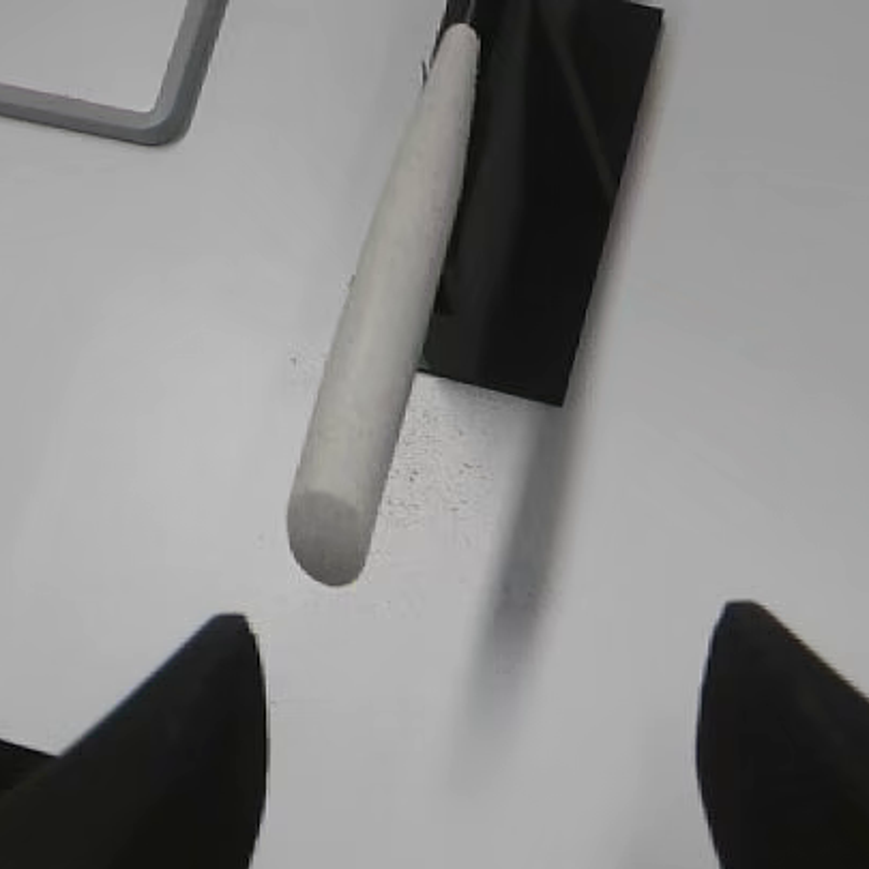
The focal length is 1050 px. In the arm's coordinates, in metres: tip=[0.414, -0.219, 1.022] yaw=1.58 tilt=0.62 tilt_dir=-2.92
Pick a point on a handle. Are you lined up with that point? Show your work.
Handle: at (376, 348)
Spot straight below the gripper: (581, 671)
Gap right in the picture ~ -0.035 m
Gap up in the picture ~ 0.070 m
Picture right, in the arm's axes = (cos(yaw), sin(yaw)) = (cos(1.58), sin(1.58)) = (-0.009, 1.000)
Picture up, in the arm's axes = (-sin(yaw), cos(yaw)) = (-1.000, -0.009)
Move = gap right * picture right + gap up * picture up = -0.035 * (-0.009, 1.000) + 0.070 * (-1.000, -0.009) = (-0.070, -0.036) m
Target = tip + move = (0.414, -0.219) + (-0.070, -0.036) = (0.344, -0.255) m
Distance to move = sqrt((-0.070)**2 + (-0.036)**2) = 0.079 m
Lined up (within 0.02 m)? 0.079 >= 0.02, so no
